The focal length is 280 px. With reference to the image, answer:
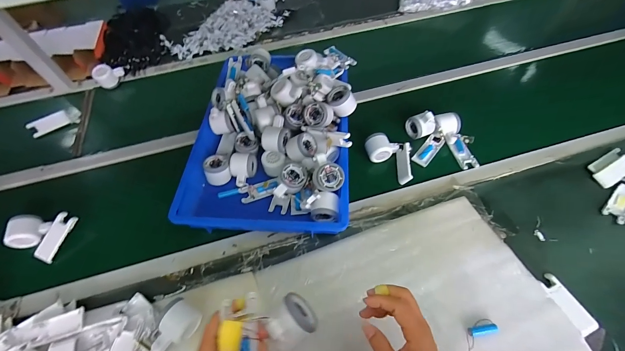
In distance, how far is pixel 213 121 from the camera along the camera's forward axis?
0.68 metres

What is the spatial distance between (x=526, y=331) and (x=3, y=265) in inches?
45.93

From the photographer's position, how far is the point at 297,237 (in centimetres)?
60.3

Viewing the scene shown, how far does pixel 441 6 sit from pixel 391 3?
18.5cm

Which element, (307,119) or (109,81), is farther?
(109,81)

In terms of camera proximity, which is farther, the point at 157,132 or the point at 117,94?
the point at 157,132

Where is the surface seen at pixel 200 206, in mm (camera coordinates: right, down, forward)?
(-258, 71, 636)

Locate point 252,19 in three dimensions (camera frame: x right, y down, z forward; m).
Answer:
(-0.223, -0.579, 1.028)

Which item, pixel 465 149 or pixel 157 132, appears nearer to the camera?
pixel 465 149

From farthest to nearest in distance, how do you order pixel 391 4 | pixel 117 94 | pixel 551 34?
pixel 551 34
pixel 391 4
pixel 117 94

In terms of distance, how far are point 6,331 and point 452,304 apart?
0.80m

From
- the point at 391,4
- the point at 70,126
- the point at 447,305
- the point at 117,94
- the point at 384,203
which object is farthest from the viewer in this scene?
the point at 391,4

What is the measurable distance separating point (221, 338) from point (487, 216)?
58.2 centimetres

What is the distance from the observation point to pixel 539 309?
506 mm

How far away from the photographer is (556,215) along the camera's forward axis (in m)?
0.60

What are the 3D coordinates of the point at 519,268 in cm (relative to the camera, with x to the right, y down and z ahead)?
(40.2, 18.1, 53.6)

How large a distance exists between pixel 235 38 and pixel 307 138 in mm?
578

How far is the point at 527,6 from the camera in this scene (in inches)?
46.74

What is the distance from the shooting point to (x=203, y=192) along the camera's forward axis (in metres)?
0.66

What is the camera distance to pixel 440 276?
533 mm

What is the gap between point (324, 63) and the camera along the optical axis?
0.72m

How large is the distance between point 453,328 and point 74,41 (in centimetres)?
152.2

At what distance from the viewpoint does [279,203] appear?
0.63 m
